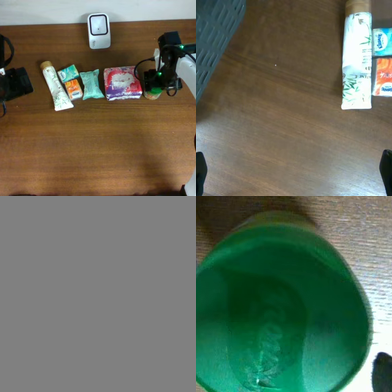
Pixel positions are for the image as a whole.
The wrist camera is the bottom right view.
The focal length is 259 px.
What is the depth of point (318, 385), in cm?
8.4
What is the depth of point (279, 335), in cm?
7.9
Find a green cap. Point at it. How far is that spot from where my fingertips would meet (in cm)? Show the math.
Where the fingertips would meet: pixel (261, 366), depth ≈ 9.5 cm
Green cap: pixel (272, 332), depth ≈ 7.9 cm
Forward = object depth - fingertip depth = 7.9 - 9.5 = -1.6 cm
Right of the fingertips ≈ 0.3 cm
Down from the fingertips ≈ -1.6 cm
Total distance = sqrt(forward^2 + right^2 + down^2) = sqrt((-1.6)^2 + 0.3^2 + (-1.6)^2) = 2.3 cm
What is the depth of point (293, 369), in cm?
8.2
